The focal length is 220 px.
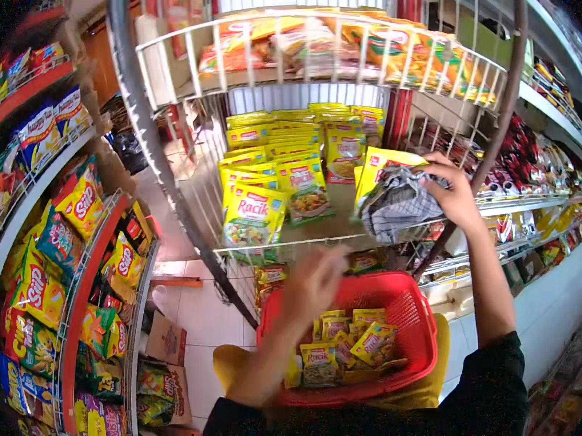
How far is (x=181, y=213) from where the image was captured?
0.844 ft

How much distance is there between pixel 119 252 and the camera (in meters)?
0.627

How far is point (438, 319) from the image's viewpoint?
1.675 feet

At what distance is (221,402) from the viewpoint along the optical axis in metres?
0.290

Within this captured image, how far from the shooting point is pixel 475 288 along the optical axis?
257 mm

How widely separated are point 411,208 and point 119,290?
0.866 metres

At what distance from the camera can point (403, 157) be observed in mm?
283

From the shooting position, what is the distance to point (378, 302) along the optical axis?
591 mm

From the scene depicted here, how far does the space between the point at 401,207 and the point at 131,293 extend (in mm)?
886

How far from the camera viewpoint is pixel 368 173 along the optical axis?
304 mm

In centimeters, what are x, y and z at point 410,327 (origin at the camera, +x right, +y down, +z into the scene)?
(31.9, 29.1, 48.4)

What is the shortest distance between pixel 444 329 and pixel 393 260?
284 mm

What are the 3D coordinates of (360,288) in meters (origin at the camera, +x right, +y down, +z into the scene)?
(0.203, 0.206, 0.609)

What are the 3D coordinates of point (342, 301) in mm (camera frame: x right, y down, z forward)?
(155, 253, 635)

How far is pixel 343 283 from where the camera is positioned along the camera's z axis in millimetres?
638
